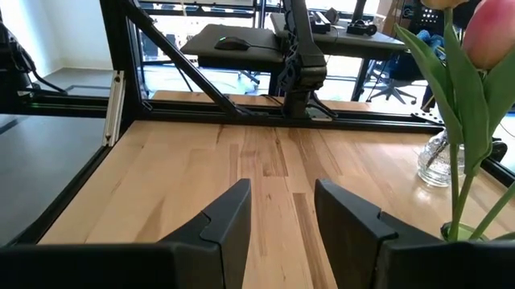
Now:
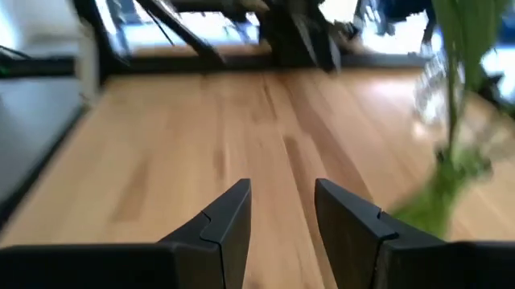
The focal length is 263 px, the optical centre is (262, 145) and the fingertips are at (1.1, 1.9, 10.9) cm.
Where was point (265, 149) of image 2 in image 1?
[275, 203]
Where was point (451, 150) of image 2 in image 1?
[456, 224]
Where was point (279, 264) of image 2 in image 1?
out of view
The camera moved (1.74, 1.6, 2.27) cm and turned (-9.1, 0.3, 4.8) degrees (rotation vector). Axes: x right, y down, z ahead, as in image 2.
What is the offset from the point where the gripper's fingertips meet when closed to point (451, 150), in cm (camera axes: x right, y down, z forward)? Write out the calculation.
Match in image 1: (456, 224)
Lens distortion: small, but the parallax is too slight for a reliable depth
Depth ~ 18.8 cm
Right of the camera ~ 13.7 cm
Down from the camera ~ 0.4 cm
From the fingertips = (right, down, depth) - fingertips = (13.7, 0.4, 18.8) - (1.1, 1.9, 10.9) = (12.6, -1.5, 7.9) cm
Is that point where the fingertips would close? no
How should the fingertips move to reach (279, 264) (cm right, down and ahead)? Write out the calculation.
Match in image 1: out of view, so can't triangulate
Depth ~ 25.1 cm
Right of the camera = (x - centre x) * depth / focal length = (279 - 262) * 25.1 / 263 = 1.6 cm
Down from the camera = (y - centre y) * depth / focal length = (264 - 145) * 25.1 / 263 = 11.4 cm
From the fingertips = (right, down, depth) - fingertips = (1.6, 11.4, 25.1) - (1.1, 1.9, 10.9) = (0.5, 9.5, 14.2) cm
Is that point where the fingertips would close? no
